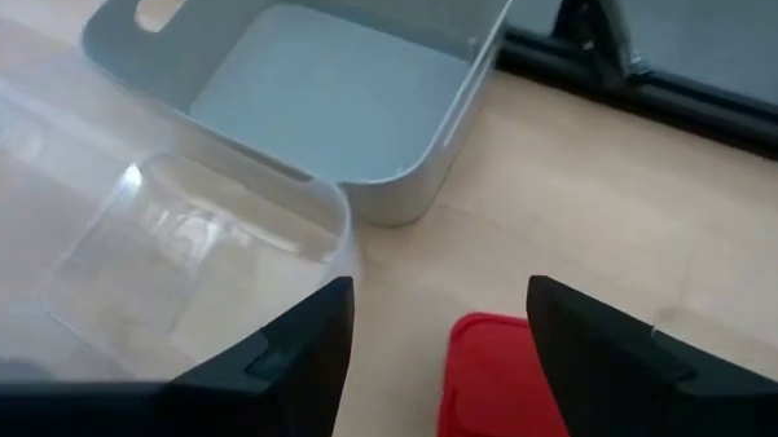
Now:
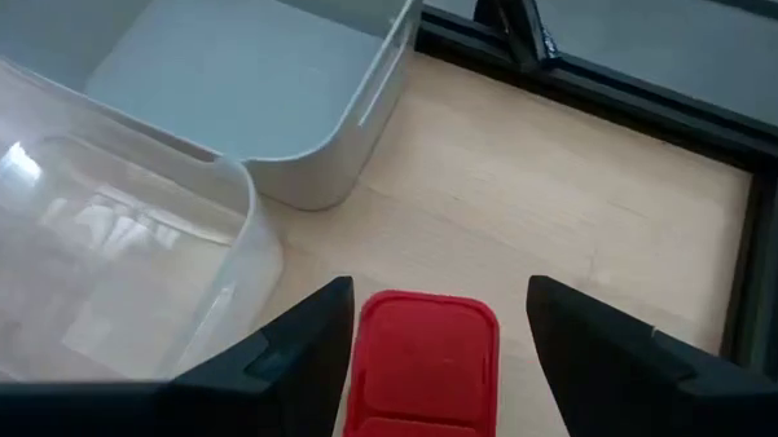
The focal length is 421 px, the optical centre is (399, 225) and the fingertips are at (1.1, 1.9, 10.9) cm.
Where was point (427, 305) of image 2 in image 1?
[513, 329]
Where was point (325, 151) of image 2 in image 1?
[413, 175]
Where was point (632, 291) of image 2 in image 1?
[729, 321]
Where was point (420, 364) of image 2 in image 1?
[510, 389]
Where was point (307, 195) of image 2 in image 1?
[389, 214]
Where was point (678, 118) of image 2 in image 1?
out of view
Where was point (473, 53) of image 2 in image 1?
[554, 71]
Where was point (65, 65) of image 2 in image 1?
[174, 89]
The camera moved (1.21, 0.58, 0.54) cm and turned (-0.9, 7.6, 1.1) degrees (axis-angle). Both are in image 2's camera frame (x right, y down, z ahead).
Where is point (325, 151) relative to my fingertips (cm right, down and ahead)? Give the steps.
Match in image 1: (413, 175)
Lens distortion: small
Corrected for the turn = (413, 175) rotated by (0.9, -7.6, -1.1) degrees = (356, 168)
Shift in x = 356 - 325 = 31 px
Pixels from centre = 356 - 399 = -43 px
Depth = (focal length * move right - pixels from centre * move ahead) / shift = (421 * 1.21 - (-43) * 0.54) / 31 = (509.41 - (-23.22)) / 31 = 532.63 / 31 = 17.2 cm
Right of the camera = (x - centre x) * depth / focal length = (325 - 399) * 17.2 / 421 = -3.0 cm
Down from the camera = (y - centre y) * depth / focal length = (151 - 225) * 17.2 / 421 = -3.0 cm
Offset = (right, down, depth) - fingertips = (-3.0, -3.0, 17.2) - (1.1, 1.9, 10.9) = (-4.1, -4.9, 6.3) cm
Between the fingers? no
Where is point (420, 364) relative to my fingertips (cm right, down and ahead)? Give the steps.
Match in image 1: (510, 389)
Lens distortion: small
Corrected for the turn = (510, 389) rotated by (0.9, -7.6, -1.1) degrees = (454, 376)
Shift in x = 454 - 420 = 34 px
Pixels from centre = 454 - 399 = 55 px
Depth = (focal length * move right - pixels from centre * move ahead) / shift = (421 * 1.21 - 55 * 0.54) / 34 = (509.41 - 29.7) / 34 = 479.71 / 34 = 14.1 cm
Right of the camera = (x - centre x) * depth / focal length = (420 - 399) * 14.1 / 421 = 0.7 cm
Down from the camera = (y - centre y) * depth / focal length = (364 - 225) * 14.1 / 421 = 4.7 cm
Offset = (right, down, depth) - fingertips = (0.7, 4.7, 14.1) - (1.1, 1.9, 10.9) = (-0.4, 2.8, 3.2) cm
Between the fingers? no
